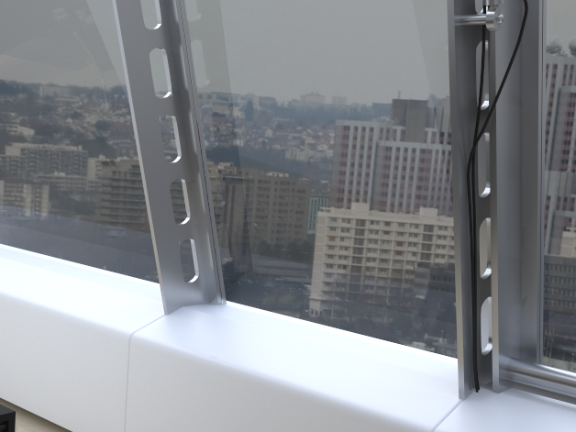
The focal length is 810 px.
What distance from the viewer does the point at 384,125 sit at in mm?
3089

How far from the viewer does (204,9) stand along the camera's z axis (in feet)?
11.4

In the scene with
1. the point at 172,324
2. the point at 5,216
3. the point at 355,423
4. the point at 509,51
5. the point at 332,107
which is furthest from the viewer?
the point at 5,216

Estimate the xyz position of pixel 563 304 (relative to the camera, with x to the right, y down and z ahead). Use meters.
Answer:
(0.96, 0.31, 2.84)

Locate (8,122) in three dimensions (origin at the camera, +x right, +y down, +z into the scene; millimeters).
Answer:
(-1628, -545, 4721)

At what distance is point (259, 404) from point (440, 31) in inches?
61.0

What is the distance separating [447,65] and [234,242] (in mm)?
1401

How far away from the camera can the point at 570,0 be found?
253cm

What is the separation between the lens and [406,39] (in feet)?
9.60

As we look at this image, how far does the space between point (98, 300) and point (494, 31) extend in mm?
2429

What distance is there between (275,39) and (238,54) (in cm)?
22

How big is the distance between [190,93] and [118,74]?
0.50 meters

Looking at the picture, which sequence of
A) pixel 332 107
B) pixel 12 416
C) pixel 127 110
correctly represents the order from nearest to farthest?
pixel 12 416 < pixel 332 107 < pixel 127 110

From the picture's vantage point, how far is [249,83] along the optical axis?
3.46 meters

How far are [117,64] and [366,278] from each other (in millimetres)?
1624

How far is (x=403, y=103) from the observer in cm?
301

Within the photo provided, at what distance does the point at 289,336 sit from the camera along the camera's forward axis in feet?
11.3

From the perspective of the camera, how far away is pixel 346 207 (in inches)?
131

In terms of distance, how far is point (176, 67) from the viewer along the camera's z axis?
12.0 feet

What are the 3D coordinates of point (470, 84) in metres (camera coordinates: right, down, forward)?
(0.57, -0.41, 2.59)

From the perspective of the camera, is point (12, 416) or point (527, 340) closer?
point (12, 416)

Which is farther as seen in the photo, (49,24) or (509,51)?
(49,24)

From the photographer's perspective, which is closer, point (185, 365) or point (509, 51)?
point (509, 51)
